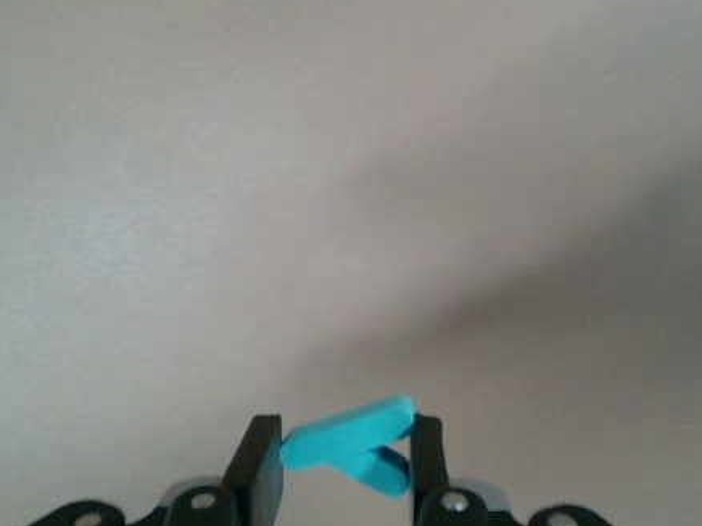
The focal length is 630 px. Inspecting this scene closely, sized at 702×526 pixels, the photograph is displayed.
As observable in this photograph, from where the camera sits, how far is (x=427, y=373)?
25.5cm

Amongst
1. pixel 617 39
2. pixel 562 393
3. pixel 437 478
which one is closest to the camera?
pixel 437 478

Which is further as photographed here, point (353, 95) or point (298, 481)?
point (298, 481)

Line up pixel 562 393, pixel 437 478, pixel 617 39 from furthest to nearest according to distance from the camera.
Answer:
pixel 562 393, pixel 617 39, pixel 437 478

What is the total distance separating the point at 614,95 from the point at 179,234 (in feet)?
0.593

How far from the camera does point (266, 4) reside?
23.9 centimetres

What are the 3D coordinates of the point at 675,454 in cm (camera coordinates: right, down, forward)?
(13.4, 7.9, 25.2)

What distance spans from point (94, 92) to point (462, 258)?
6.32 inches

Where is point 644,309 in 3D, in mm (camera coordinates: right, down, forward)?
(118, 19, 245)

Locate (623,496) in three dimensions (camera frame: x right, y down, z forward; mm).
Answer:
(113, 97, 256)

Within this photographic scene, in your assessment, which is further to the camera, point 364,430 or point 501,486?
point 501,486

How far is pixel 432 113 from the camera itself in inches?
9.44

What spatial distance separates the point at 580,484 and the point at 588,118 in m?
0.150

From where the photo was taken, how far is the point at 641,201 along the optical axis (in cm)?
23.8

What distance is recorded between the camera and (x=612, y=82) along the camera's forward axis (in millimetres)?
233

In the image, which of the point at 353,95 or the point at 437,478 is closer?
the point at 437,478

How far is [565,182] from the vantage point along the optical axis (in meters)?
0.240

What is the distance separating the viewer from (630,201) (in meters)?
0.239

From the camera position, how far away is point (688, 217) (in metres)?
0.238

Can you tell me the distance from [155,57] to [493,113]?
135mm

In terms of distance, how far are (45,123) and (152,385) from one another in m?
0.114

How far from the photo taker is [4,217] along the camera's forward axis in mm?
259

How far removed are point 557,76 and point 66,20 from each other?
194mm
